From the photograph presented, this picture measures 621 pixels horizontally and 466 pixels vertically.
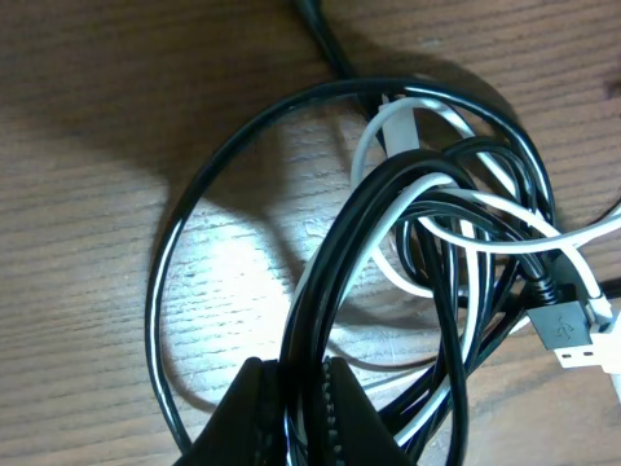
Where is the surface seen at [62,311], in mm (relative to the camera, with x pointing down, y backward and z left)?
(24, -128, 77)

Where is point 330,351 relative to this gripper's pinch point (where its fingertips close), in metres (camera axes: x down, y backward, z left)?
(0.009, -0.057, -0.011)

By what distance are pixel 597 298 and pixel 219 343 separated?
0.410ft

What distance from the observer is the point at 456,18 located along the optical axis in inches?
4.39

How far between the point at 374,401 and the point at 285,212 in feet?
0.292

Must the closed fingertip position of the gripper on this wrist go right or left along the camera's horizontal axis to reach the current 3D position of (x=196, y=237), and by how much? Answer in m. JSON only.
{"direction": "left", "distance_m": 0.030}

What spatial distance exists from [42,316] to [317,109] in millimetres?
105

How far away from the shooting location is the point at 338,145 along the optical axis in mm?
121

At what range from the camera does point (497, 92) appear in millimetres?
122

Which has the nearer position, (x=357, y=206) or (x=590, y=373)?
(x=357, y=206)

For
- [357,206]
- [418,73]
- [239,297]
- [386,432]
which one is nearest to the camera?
[386,432]

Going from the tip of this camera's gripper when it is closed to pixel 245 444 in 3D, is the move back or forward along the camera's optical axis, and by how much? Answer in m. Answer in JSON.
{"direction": "back", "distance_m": 0.035}

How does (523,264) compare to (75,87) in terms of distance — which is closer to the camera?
(75,87)

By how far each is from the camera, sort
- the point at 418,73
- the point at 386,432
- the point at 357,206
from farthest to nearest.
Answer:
the point at 418,73 → the point at 357,206 → the point at 386,432

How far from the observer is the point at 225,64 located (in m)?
0.107

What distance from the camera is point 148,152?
0.112 m

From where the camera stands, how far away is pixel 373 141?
0.398 feet

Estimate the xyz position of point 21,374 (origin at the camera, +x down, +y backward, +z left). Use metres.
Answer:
(0.047, -0.134, 0.095)

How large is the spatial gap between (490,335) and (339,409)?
0.099m

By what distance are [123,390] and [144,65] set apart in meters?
0.107

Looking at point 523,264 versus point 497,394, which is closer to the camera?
point 523,264

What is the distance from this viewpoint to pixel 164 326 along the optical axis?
13.6 centimetres

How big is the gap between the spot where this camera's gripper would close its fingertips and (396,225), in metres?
0.054

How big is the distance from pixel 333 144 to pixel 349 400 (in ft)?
0.236

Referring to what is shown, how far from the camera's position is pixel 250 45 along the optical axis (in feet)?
0.348

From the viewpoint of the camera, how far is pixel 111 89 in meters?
0.105

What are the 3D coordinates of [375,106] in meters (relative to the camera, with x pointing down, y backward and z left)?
(-0.035, -0.118, -0.018)
